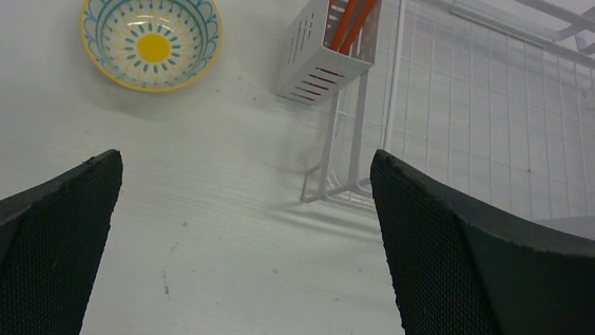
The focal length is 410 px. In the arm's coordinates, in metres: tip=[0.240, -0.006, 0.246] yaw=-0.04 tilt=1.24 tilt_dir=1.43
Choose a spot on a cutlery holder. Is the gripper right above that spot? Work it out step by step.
Cutlery holder: at (314, 71)
Going straight down, the gripper lands at: (176, 237)
Offset right in the picture ≈ 0.100 m
Offset up in the picture ≈ 0.134 m
Picture right, in the arm's axes = (cos(yaw), sin(yaw)) = (cos(-0.04), sin(-0.04)) = (0.999, -0.040)
Picture up, in the arm's axes = (-sin(yaw), cos(yaw)) = (0.040, 0.999)
Move = offset right × picture right + offset up × picture up = 0.100 × (0.999, -0.040) + 0.134 × (0.040, 0.999) = (0.105, 0.130) m
New position = tip + move = (0.240, -0.006) + (0.105, 0.130) = (0.345, 0.124) m
Distance to move = √(0.105² + 0.130²) = 0.167 m
Lined up (within 0.02 m)? 0.167 ≥ 0.02, so no
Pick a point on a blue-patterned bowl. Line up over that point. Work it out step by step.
Blue-patterned bowl: at (150, 23)
Going straight down, the gripper lands at: (176, 237)
Offset right in the picture ≈ -0.043 m
Offset up in the picture ≈ 0.195 m
Picture right, in the arm's axes = (cos(yaw), sin(yaw)) = (cos(-0.04), sin(-0.04)) = (0.999, -0.040)
Picture up, in the arm's axes = (-sin(yaw), cos(yaw)) = (0.040, 0.999)
Move = offset right × picture right + offset up × picture up = -0.043 × (0.999, -0.040) + 0.195 × (0.040, 0.999) = (-0.035, 0.197) m
New position = tip + move = (0.240, -0.006) + (-0.035, 0.197) = (0.205, 0.191) m
Distance to move = √((-0.035)² + 0.197²) = 0.200 m
Lined up before moving (within 0.02 m)? 0.200 ≥ 0.02, so no
